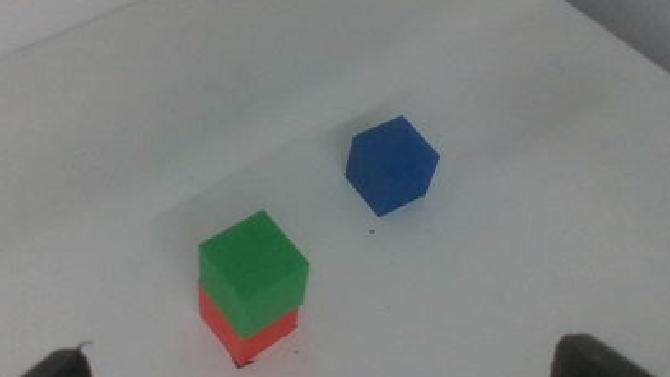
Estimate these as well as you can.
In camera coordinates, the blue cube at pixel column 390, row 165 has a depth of 56.6 centimetres.
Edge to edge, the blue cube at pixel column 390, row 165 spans 6.7 centimetres.
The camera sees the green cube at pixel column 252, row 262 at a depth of 45.3 centimetres.
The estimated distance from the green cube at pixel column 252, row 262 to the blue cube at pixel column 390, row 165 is 16.3 centimetres.
